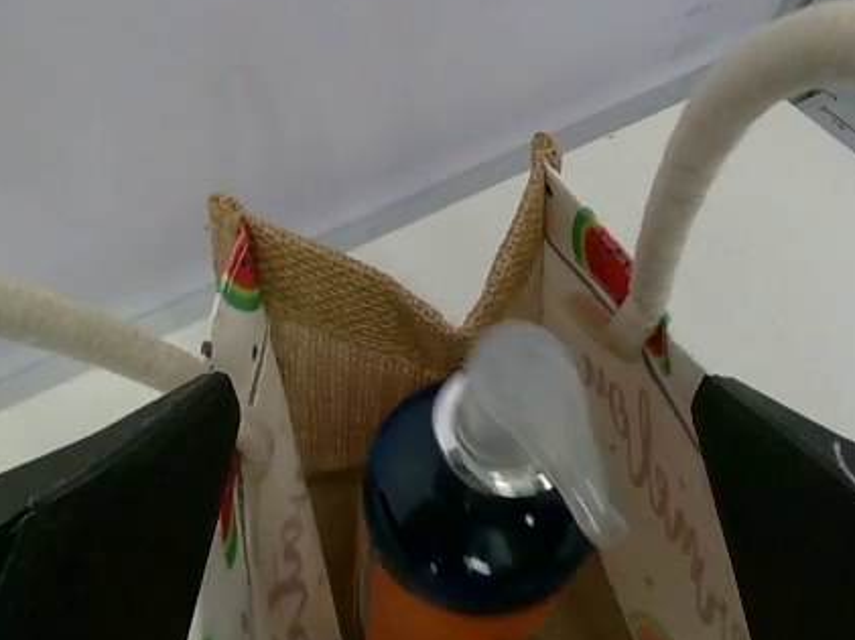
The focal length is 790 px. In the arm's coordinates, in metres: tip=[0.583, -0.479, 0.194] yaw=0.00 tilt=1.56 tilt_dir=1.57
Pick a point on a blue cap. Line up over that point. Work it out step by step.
Blue cap: at (451, 565)
Where the gripper would land: (469, 421)
Gap right in the image ≈ -0.002 m
Gap up in the image ≈ -0.019 m
Image right, in the arm's axes = (cos(yaw), sin(yaw)) = (cos(0.00), sin(0.00)) = (1.000, 0.000)
Image up, in the arm's axes = (-sin(yaw), cos(yaw)) = (0.000, 1.000)
Move = gap right × image right + gap up × image up = -0.002 × (1.000, 0.000) + (-0.019) × (0.000, 1.000) = (-0.002, -0.019) m
New position = tip + move = (0.583, -0.479) + (-0.002, -0.019) = (0.581, -0.498) m
Length of the move = √((-0.002)² + (-0.019)²) = 0.019 m
Already lined up (within 0.02 m)? 0.019 < 0.02, so yes
